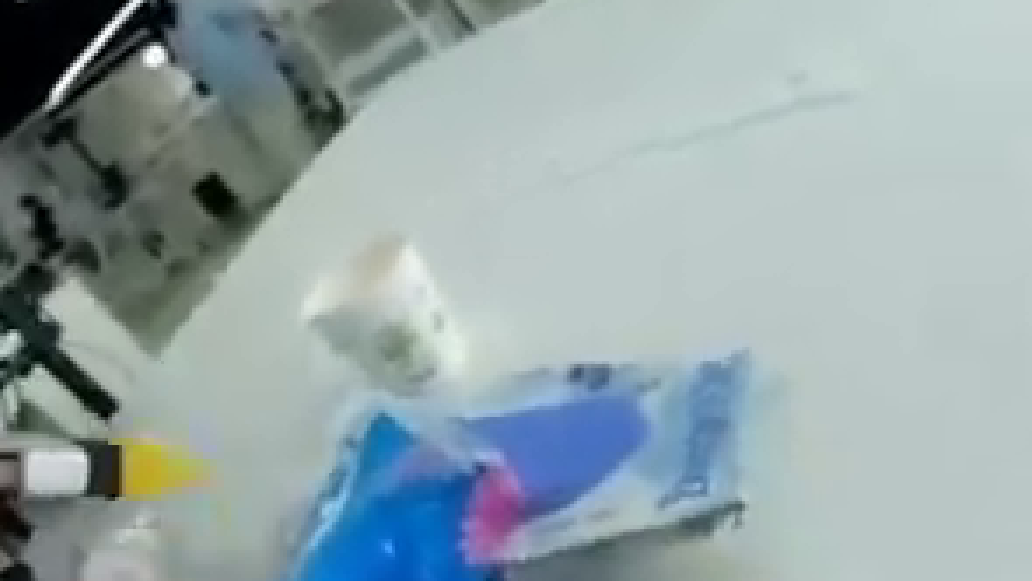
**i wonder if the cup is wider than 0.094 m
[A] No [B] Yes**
A

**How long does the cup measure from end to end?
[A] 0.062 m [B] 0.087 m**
B

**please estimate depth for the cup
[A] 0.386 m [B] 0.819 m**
A

